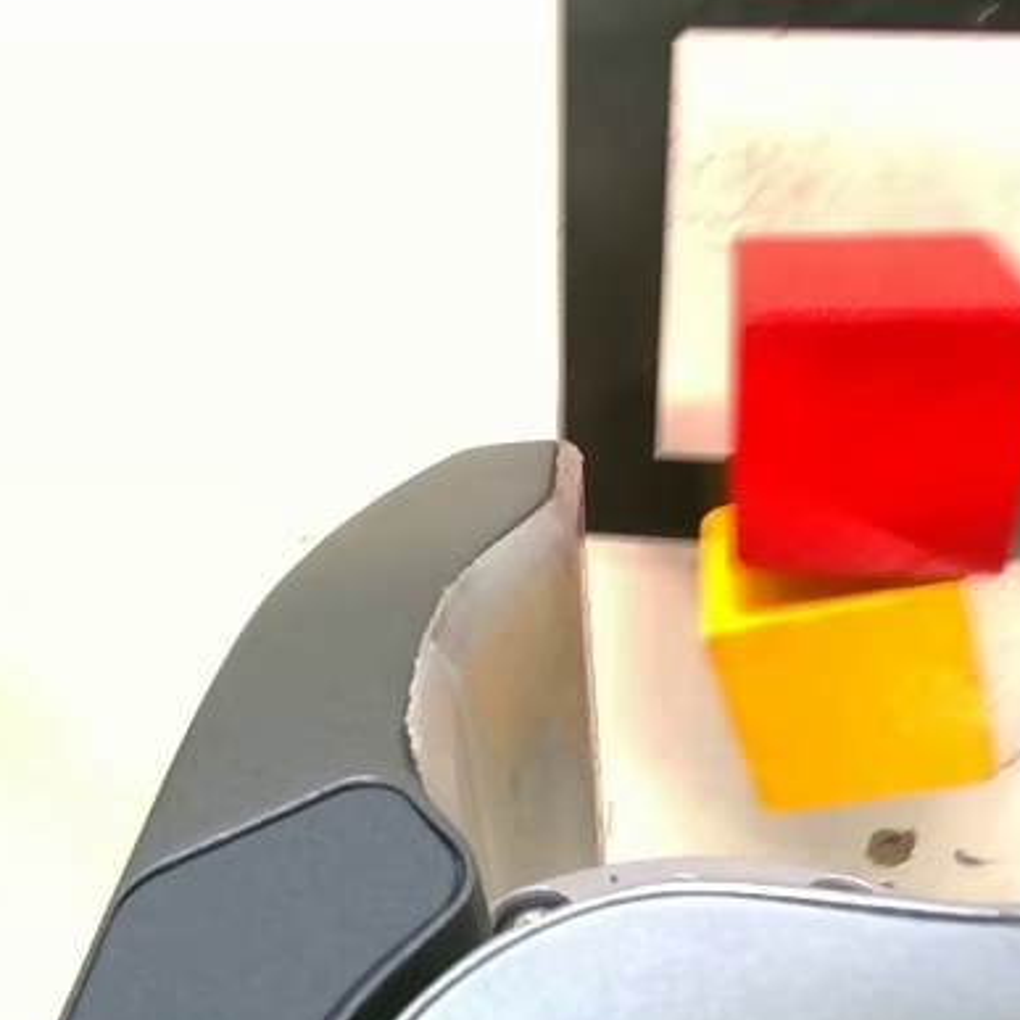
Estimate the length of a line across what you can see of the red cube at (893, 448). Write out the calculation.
Actual size ≈ 5.4 cm
Opposite edges: (890, 578), (898, 236)
Size in pixels = √((898 - 890)² + (578 - 236)²) = 342 px
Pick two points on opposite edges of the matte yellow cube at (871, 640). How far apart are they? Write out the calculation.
Actual size ≈ 3.9 cm
Opposite edges: (715, 667), (968, 625)
Size in pixels = √((968 - 715)² + (667 - 625)²) = 256 px
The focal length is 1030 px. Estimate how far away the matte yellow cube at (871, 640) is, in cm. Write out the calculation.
Depth = focal length × actual size / size in pixels = 1030 × 3.9 / 256 = 15.7 cm
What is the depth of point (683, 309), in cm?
17.6
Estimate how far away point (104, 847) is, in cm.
26.6
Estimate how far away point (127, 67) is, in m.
0.166
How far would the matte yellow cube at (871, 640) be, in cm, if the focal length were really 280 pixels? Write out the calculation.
Depth = focal length × actual size / size in pixels = 280 × 3.9 / 256 = 4.3 cm
